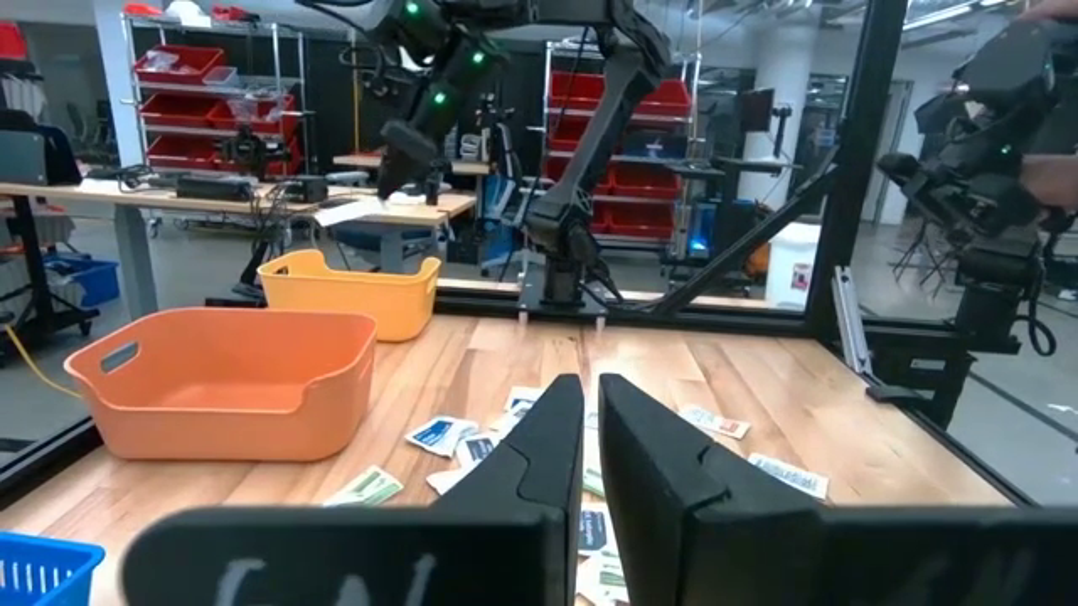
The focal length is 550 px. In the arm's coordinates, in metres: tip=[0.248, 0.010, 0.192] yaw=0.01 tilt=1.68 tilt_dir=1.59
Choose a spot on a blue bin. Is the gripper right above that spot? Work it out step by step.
Blue bin: pixel (46, 574)
Spot straight below the gripper: below the image
Gap right in the image ≈ -0.234 m
Gap up in the image ≈ 0.114 m
Image right, in the arm's axes = (cos(yaw), sin(yaw)) = (cos(0.01), sin(0.01)) = (1.000, 0.010)
Image up, in the arm's axes = (-sin(yaw), cos(yaw)) = (-0.010, 1.000)
Move = gap right × image right + gap up × image up = -0.234 × (1.000, 0.010) + 0.114 × (-0.010, 1.000) = (-0.235, 0.112) m
New position = tip + move = (0.248, 0.010) + (-0.235, 0.112) = (0.013, 0.122) m
Length of the move = √((-0.235)² + 0.112²) = 0.260 m
Lined up (within 0.02 m)? 0.260 ≥ 0.02, so no
